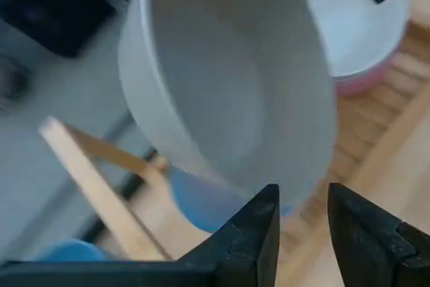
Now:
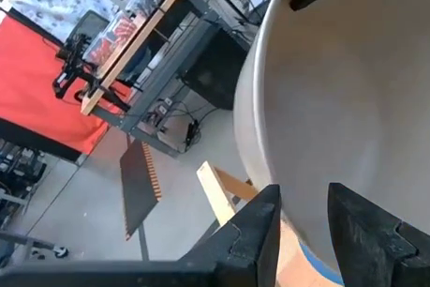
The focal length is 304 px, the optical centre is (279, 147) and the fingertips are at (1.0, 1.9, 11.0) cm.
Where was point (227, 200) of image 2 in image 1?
[89, 162]
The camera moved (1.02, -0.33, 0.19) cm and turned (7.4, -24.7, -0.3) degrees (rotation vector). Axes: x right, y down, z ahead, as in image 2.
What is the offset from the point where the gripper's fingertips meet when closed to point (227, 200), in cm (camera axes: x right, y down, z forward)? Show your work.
Same point in image 1: (89, 162)
Lens distortion: small, but there's too little parallax to triangulate reliably
Depth ≈ 30.0 cm
Right of the camera = (x − centre x) × depth / focal length = (227 − 279) × 30.0 / 304 = -5.1 cm
Down from the camera = (y − centre y) × depth / focal length = (200 − 147) × 30.0 / 304 = 5.2 cm
From the fingertips = (right, down, depth) − fingertips = (-5.1, 5.2, 30.0) − (1.0, 1.9, 11.0) = (-6.1, 3.3, 19.0) cm
Between the fingers? no
